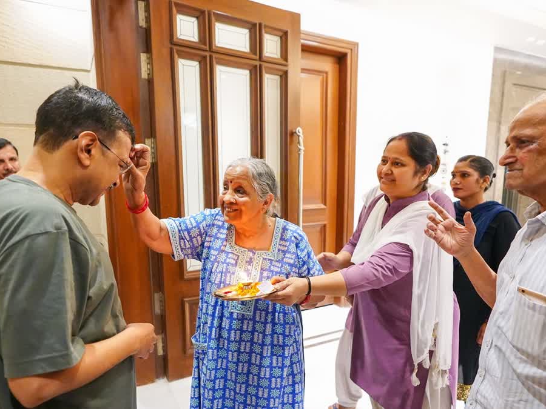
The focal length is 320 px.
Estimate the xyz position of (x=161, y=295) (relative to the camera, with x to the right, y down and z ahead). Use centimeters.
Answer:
(-73, 61, 213)

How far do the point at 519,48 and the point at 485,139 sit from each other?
111cm

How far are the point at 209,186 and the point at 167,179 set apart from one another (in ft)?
0.93

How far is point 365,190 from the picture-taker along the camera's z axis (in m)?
3.21

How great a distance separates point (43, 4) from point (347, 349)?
2.68 metres

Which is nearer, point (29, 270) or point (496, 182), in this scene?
point (29, 270)

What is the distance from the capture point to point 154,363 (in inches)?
85.6

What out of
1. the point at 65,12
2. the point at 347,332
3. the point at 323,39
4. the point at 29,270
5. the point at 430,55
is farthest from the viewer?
the point at 430,55

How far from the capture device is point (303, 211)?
300 centimetres

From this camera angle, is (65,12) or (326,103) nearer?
(65,12)

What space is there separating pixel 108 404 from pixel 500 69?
4.57m

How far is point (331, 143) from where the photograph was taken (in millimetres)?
3088

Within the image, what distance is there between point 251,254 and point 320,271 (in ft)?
0.94

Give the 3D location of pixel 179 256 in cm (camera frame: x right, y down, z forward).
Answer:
(-39, 22, 133)

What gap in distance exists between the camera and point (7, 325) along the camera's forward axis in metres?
0.56

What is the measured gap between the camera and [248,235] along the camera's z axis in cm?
126

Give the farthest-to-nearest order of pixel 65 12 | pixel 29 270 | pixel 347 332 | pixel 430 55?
pixel 430 55
pixel 65 12
pixel 347 332
pixel 29 270

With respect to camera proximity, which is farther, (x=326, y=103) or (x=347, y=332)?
(x=326, y=103)

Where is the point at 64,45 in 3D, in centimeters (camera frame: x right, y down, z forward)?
(-133, -101, 206)

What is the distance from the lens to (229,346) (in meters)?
1.19

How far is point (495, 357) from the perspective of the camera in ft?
2.76

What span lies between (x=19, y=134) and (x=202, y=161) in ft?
3.78

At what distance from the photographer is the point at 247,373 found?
119cm
